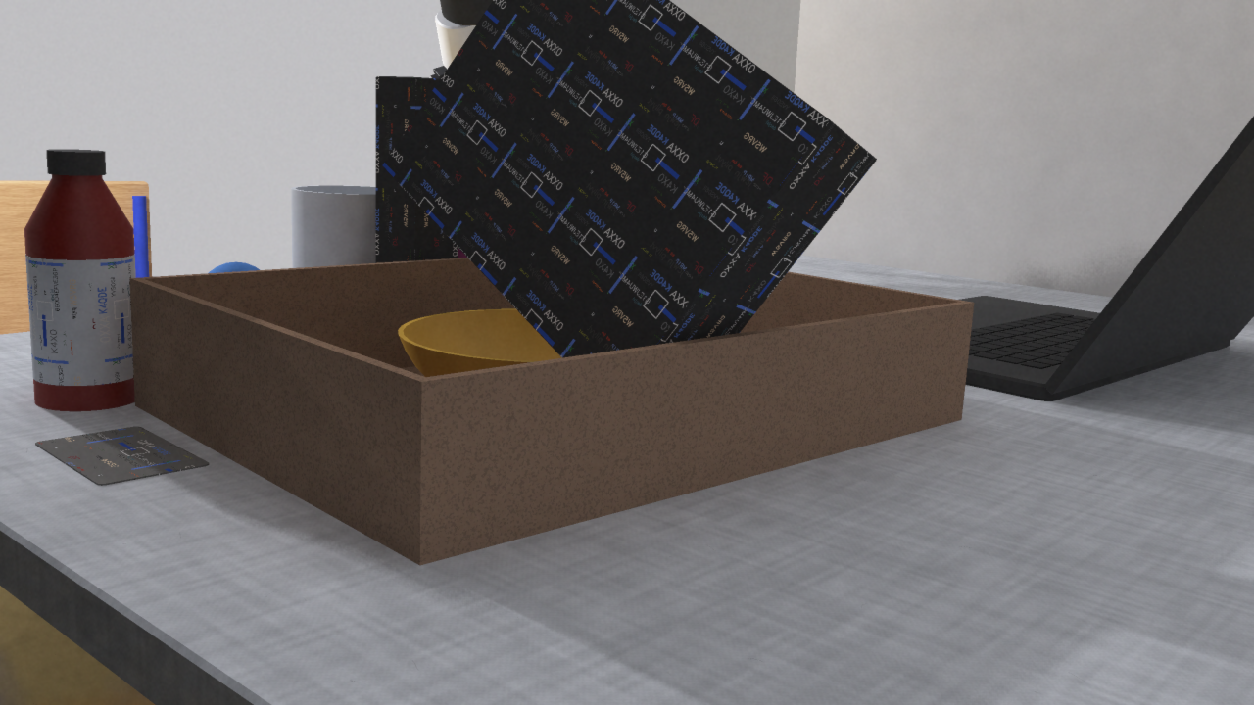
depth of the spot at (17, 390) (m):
0.696
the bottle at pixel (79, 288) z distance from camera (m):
0.643
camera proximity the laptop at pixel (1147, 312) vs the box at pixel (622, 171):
box
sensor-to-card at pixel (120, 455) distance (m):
0.578
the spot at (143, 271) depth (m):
2.528
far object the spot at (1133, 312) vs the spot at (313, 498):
spot at (1133, 312)
